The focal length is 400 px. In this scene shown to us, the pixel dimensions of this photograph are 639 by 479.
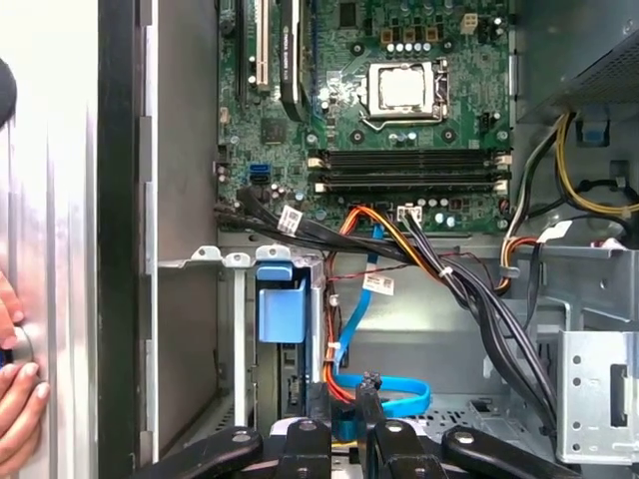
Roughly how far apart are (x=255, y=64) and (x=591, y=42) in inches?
9.36

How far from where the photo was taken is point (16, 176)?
0.376m

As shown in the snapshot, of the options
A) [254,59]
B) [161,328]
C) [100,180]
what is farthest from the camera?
[254,59]

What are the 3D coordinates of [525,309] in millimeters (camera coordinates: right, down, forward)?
(141, 44, 266)

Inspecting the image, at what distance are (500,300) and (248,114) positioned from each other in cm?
24.7

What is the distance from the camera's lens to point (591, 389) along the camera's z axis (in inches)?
7.03

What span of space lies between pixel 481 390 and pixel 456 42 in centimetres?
29.6

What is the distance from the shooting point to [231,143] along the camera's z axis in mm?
338

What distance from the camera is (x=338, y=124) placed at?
33.3 cm

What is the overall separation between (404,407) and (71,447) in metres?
0.346

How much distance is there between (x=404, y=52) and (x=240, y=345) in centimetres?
27.0

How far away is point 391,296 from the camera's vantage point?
0.348 meters

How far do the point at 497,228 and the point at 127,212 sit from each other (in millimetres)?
274

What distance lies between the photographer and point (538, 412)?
0.701ft

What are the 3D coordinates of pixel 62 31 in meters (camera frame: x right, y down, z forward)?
(-0.242, -0.202, 0.370)

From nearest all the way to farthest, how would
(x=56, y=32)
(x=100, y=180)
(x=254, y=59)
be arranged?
(x=100, y=180), (x=254, y=59), (x=56, y=32)

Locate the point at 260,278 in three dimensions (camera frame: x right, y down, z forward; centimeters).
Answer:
(-2.8, 1.6, 19.3)

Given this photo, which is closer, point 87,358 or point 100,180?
point 100,180

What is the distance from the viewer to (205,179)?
1.034ft

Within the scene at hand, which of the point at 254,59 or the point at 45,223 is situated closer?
the point at 254,59

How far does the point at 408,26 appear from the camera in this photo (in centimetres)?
32.7

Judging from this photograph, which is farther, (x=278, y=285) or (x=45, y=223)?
(x=45, y=223)

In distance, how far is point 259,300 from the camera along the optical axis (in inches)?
7.83
